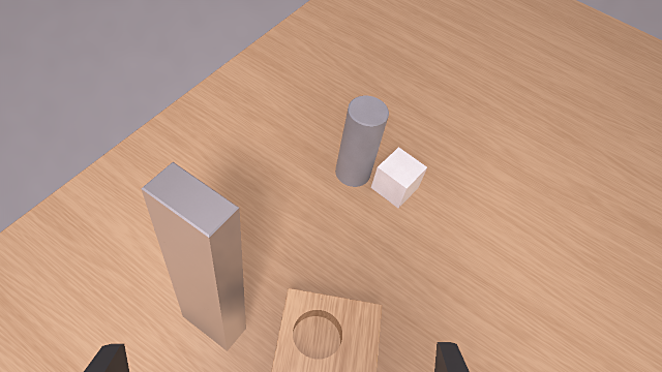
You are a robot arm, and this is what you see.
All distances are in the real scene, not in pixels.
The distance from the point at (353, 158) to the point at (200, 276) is 18.4 centimetres.
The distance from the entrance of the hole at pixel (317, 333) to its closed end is 1.2 centimetres.
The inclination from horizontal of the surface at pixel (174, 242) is 90°.
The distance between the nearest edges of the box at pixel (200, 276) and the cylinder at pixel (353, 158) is 15.0 centimetres.
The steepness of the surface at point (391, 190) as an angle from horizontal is 90°.
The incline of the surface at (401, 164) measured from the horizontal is 0°.
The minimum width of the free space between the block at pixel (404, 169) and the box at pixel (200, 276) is 16.2 centimetres.
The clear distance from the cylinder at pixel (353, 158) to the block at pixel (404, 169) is 0.6 centimetres.
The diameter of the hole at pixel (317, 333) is 3.3 centimetres.
